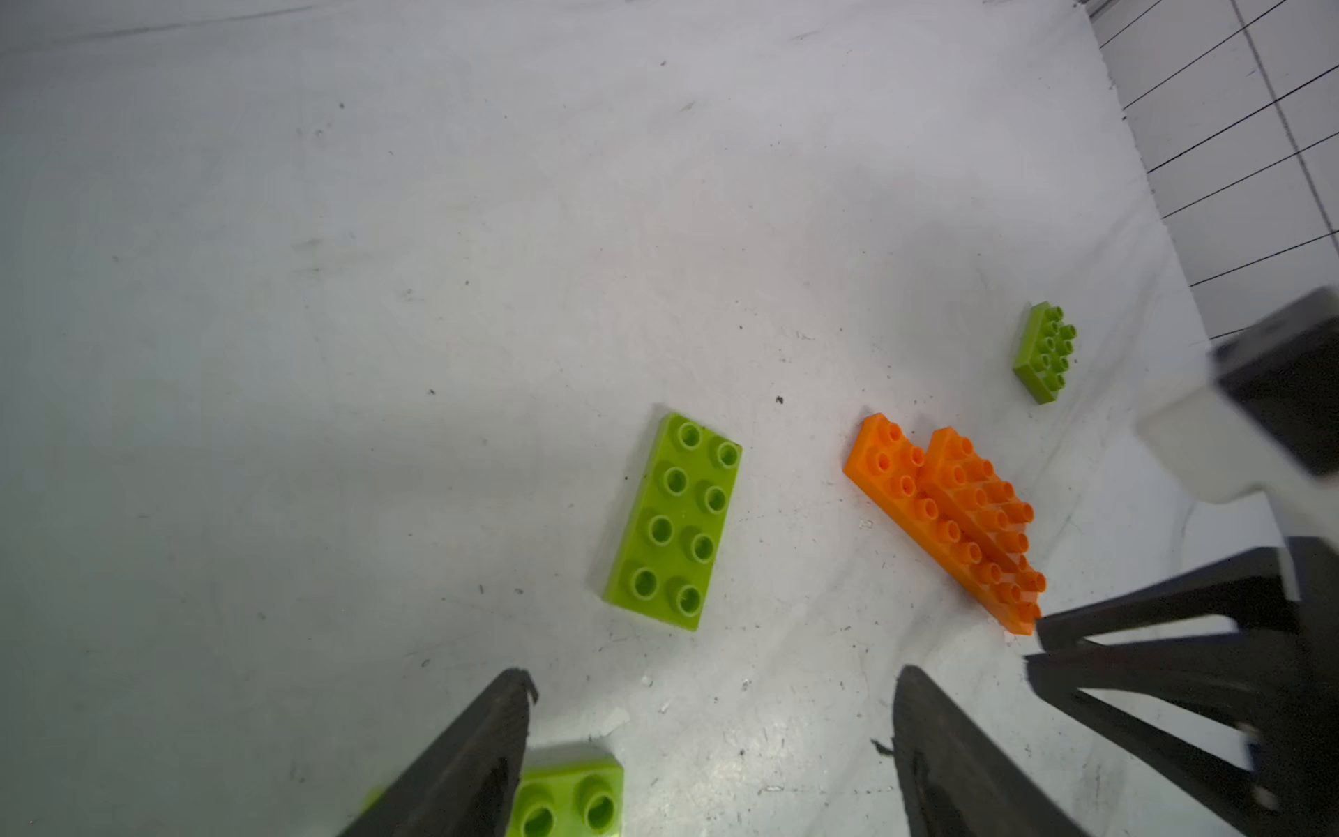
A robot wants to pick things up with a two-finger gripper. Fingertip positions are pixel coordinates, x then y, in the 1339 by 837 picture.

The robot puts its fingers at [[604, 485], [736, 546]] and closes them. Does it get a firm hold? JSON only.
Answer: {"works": true}

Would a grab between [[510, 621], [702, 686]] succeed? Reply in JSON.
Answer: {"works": false, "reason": "misses"}

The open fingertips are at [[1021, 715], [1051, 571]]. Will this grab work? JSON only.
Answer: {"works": false, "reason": "misses"}

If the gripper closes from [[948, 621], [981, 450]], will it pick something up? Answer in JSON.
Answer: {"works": true}

